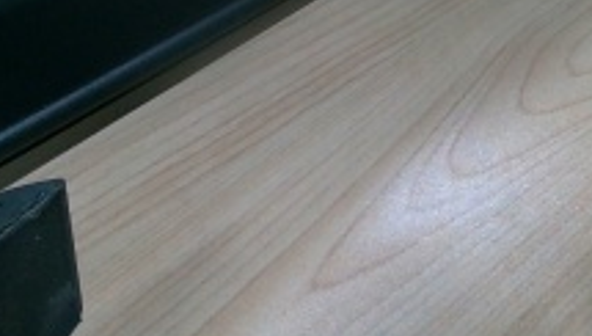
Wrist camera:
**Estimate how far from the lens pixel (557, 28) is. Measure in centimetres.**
25.1 centimetres

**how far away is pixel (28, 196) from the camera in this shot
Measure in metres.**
0.085 metres

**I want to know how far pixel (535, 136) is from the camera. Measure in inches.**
8.5 inches

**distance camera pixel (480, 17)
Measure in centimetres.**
26.4 centimetres

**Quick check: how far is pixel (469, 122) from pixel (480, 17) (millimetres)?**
64 millimetres

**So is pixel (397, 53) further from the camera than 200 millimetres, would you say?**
yes

